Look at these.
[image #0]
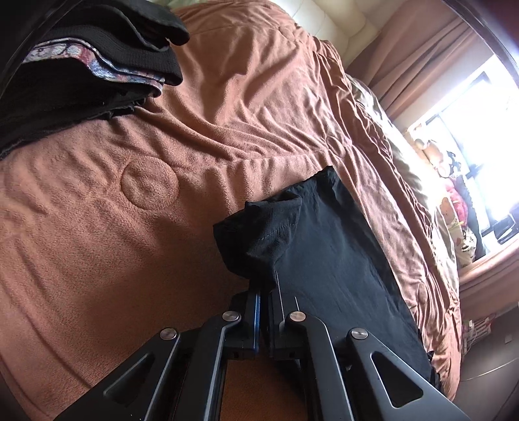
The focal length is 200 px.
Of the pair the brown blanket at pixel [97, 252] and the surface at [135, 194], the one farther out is the surface at [135, 194].
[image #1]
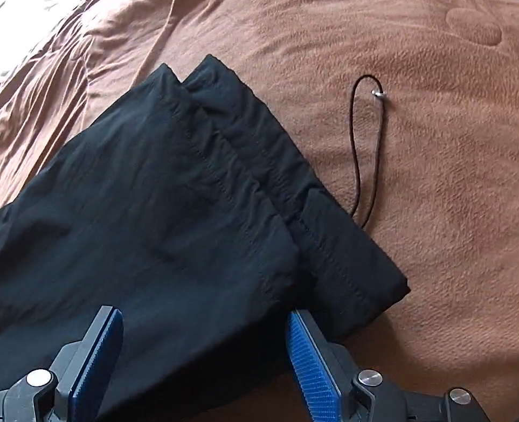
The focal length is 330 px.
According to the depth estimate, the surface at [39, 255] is 208 mm from the camera.
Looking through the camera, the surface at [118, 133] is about 220 mm away.
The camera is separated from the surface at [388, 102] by 207 mm.
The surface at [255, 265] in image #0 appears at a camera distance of 114 mm.
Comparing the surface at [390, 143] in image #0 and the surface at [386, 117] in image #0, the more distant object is the surface at [386, 117] in image #0.
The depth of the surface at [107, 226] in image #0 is 107 mm.
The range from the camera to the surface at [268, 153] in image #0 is 243 mm.
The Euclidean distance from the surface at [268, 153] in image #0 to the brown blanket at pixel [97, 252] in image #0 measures 216 mm.
